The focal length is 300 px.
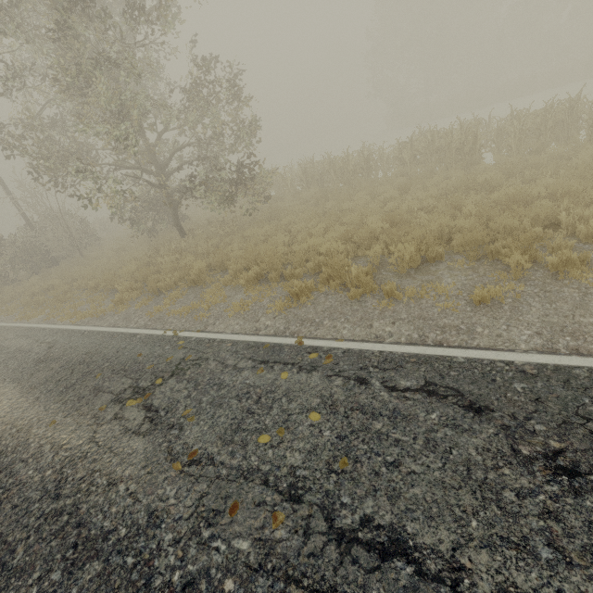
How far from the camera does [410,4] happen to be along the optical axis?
30500 mm

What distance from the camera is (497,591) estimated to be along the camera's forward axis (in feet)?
6.56

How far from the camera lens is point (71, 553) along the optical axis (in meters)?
3.05

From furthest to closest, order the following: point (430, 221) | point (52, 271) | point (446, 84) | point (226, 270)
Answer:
point (446, 84), point (52, 271), point (226, 270), point (430, 221)

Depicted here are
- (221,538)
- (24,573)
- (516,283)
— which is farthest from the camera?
(516,283)

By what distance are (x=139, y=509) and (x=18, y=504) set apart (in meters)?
1.94

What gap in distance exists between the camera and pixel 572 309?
4.23 m

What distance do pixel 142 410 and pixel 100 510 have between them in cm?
146

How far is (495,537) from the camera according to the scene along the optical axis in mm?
2232

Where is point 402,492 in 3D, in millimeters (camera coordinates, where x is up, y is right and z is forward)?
(-1765, 955, 2670)

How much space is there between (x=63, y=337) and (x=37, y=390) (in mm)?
2809

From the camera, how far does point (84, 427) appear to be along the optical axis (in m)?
4.73

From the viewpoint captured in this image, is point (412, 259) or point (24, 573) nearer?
point (24, 573)

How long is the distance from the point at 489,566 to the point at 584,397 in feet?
6.41

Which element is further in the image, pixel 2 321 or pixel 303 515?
pixel 2 321

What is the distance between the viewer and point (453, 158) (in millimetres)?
12031

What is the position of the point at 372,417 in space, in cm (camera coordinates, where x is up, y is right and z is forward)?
(-140, 87, 344)

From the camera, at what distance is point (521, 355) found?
12.0ft

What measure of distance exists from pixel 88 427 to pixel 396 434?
4.67 m

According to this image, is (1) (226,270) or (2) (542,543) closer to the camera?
(2) (542,543)

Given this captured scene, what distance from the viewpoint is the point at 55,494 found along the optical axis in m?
3.76

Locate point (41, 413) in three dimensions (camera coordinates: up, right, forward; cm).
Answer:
(-214, -467, 543)
